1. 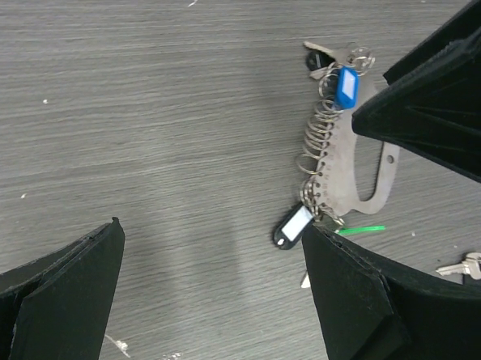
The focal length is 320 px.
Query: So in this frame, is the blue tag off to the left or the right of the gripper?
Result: right
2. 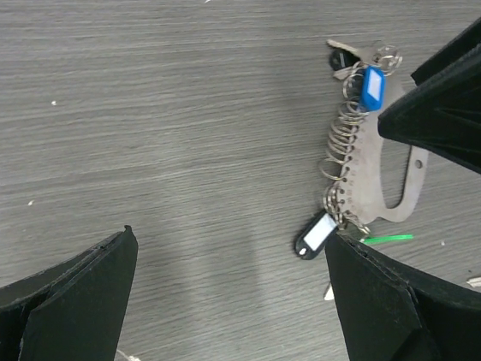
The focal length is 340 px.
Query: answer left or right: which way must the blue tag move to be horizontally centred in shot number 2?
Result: left
